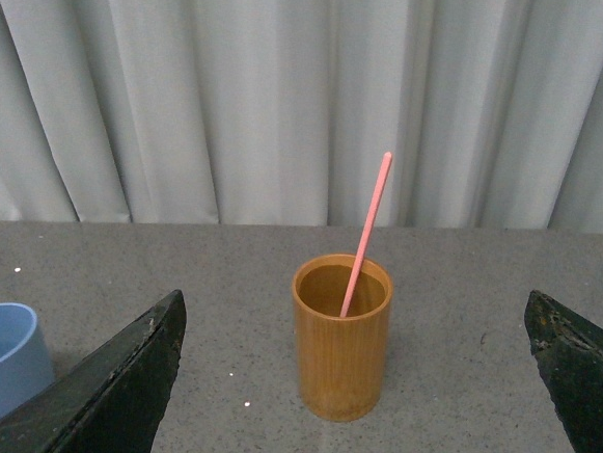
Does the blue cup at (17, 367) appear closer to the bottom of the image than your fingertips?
Yes.

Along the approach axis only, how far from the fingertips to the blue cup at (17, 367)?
13.5 cm from the fingertips.

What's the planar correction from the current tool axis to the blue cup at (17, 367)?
Go 23.7 cm to the left and 19.4 cm down.

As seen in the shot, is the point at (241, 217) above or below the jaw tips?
In the shot, the point at (241, 217) is above the jaw tips.

